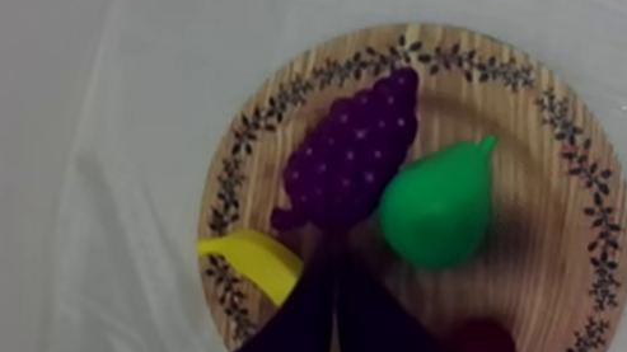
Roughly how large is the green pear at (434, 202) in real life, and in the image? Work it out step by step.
Real span ≈ 7.6 cm
Endpoints: (431, 267), (438, 151)
Span in the image = √((438 − 431)² + (267 − 151)²) = 116 px
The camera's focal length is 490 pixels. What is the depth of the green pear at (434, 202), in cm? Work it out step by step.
Distance = focal length × real span / span in the image = 490 × 7.6 / 116 = 32.1 cm
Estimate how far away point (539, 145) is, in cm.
31.0
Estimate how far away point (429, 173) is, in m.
0.308
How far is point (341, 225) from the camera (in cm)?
33.4
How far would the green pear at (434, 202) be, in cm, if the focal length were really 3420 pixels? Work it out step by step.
Distance = focal length × real span / span in the image = 3420 × 7.6 / 116 = 224.1 cm
